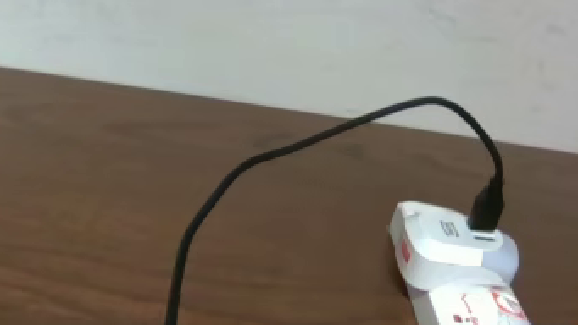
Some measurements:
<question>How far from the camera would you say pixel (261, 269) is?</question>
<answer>Roughly 366 mm.</answer>
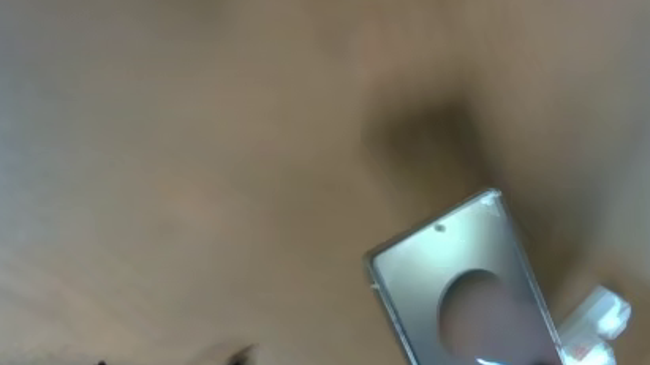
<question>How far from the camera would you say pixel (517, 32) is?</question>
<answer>Roughly 316 mm.</answer>
